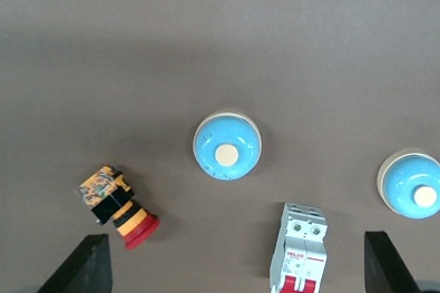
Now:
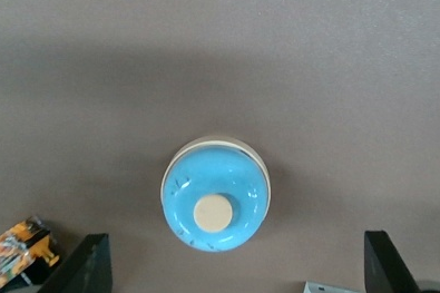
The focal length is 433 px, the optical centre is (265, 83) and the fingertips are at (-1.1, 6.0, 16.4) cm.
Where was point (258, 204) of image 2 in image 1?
[253, 151]
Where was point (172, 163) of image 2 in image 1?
[199, 126]
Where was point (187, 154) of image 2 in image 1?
[209, 121]
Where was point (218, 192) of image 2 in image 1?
[229, 143]
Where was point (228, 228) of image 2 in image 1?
[236, 164]
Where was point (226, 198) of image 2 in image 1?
[234, 146]
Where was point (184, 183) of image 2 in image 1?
[208, 138]
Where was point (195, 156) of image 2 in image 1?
[214, 122]
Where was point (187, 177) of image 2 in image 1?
[210, 135]
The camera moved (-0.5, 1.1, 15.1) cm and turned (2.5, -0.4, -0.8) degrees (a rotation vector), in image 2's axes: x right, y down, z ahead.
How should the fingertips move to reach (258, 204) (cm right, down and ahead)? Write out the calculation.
Same point in image 1: (253, 151)
Lens distortion: small
Corrected for the turn = (253, 151) rotated by (-2.5, 0.4, 0.8) degrees = (255, 170)
Disparity in y = 170 - 204 = -34 px
Pixels from centre = 170 - 83 = 87 px
Depth = (focal length * move down - pixels from centre * move ahead) / disparity = (433 * 1.1 - 87 * 15.1) / (-34) = (476.3 - 1313.7) / (-34) = -837.4 / (-34) = 24.6 cm
Right of the camera = (x - centre x) * depth / focal length = (258 - 265) * 24.6 / 433 = -0.4 cm
Down from the camera = (y - centre y) * depth / focal length = (204 - 83) * 24.6 / 433 = 6.9 cm
From the fingertips = (right, down, depth) - fingertips = (-0.4, 6.9, 24.6) - (-1.1, 6.0, 16.4) = (0.7, 0.9, 8.2) cm
Would the fingertips close on that exact spot? no
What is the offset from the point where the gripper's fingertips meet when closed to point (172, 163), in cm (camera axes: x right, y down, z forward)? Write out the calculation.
Same point in image 1: (199, 126)
Lens distortion: small
Corrected for the turn = (199, 126) rotated by (-2.5, 0.4, 0.8) degrees = (201, 144)
Disparity in x = 201 - 172 = 29 px
Pixels from centre = 201 - 265 = -64 px
Depth = (focal length * move right - pixels from centre * move ahead) / disparity = (433 * (-0.5) - (-64) * 15.1) / 29 = (-216.5 - (-966.4)) / 29 = 749.9 / 29 = 25.9 cm
Right of the camera = (x - centre x) * depth / focal length = (172 - 265) * 25.9 / 433 = -5.6 cm
Down from the camera = (y - centre y) * depth / focal length = (163 - 83) * 25.9 / 433 = 4.8 cm
From the fingertips = (right, down, depth) - fingertips = (-5.6, 4.8, 25.9) - (-1.1, 6.0, 16.4) = (-4.5, -1.2, 9.5) cm
Would the fingertips close on that exact spot? no
